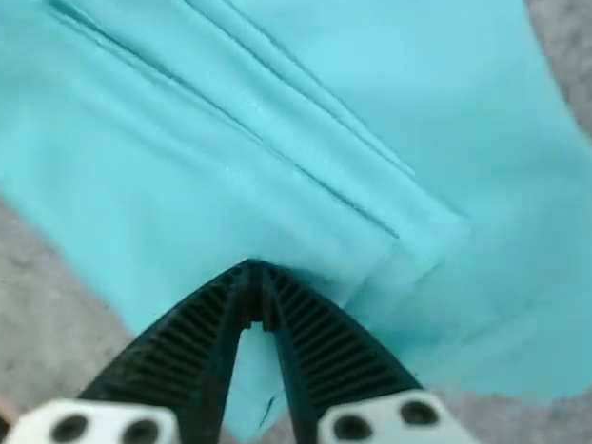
1. distance from camera to the teal cloth at (x=180, y=138)? Roughly is fine. Reply in plain English.
Close to 12 cm.
2. Give me the range from the camera to the spot at (x=479, y=68). Roughly is fine. Reply in plain English.
Roughly 11 cm.
3. What is the depth value of the spot at (x=552, y=289)? Roughly is fine. Reply in plain English.
The depth is 13 cm.
4. In this picture, how far from the camera is the spot at (x=78, y=334)? Roughly is fine. Reply in plain English.
16 cm from the camera.
5. please estimate depth for the spot at (x=562, y=352)
Roughly is fine. Reply in plain English.
That's 14 cm.
